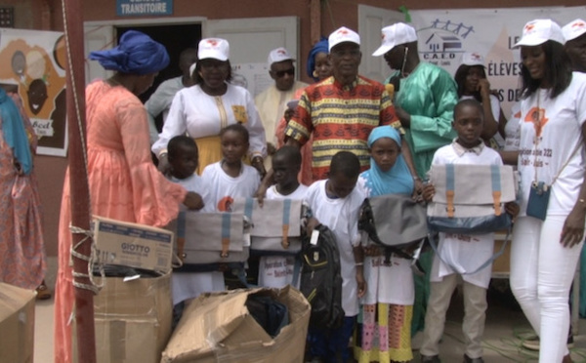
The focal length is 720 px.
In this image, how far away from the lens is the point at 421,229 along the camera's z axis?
425 centimetres

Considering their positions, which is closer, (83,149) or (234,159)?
(83,149)

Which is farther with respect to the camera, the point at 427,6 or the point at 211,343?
the point at 427,6

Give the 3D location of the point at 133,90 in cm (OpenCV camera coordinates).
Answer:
(-86, -49, 385)

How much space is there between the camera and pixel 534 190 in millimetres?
3941

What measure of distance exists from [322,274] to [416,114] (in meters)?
1.40

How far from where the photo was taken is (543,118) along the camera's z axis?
3932 mm

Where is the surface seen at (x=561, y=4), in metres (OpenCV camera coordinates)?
(2.47, -1.64, 6.62)

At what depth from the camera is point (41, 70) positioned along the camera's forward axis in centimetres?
727

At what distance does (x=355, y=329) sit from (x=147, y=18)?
4.13 meters

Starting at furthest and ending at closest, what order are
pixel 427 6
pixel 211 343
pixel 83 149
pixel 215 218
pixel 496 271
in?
pixel 427 6 → pixel 496 271 → pixel 215 218 → pixel 211 343 → pixel 83 149

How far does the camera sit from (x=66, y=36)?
256cm

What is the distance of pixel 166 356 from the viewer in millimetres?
3373

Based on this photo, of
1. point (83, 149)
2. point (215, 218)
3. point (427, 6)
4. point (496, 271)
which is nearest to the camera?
point (83, 149)

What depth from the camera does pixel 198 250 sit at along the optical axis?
4211 mm

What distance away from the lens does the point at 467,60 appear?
5.89 metres

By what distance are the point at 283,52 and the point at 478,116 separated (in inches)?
79.2

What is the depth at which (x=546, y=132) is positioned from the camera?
3.91 m

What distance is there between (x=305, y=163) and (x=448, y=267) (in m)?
1.32

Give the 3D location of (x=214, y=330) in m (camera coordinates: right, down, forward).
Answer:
(-0.37, 0.70, 3.35)

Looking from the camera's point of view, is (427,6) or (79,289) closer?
(79,289)

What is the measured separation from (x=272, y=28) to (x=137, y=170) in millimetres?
3538

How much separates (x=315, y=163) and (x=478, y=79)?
1942 millimetres
